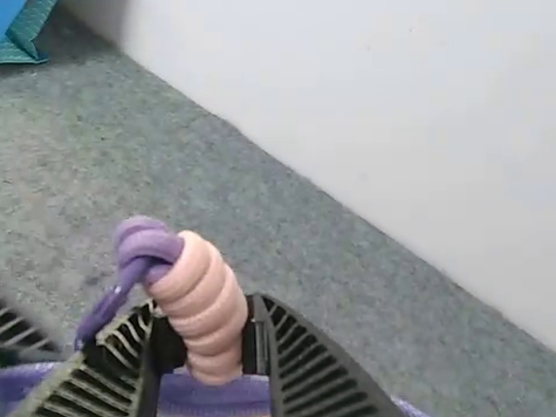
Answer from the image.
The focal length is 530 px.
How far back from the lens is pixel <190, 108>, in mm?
576 mm.
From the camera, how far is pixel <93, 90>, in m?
0.549 m.
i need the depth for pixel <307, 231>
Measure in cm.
49.6 cm.
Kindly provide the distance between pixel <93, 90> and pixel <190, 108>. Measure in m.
0.103 m.
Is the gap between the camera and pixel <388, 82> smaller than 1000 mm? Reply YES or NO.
YES.
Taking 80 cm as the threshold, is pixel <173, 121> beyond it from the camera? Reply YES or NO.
NO.
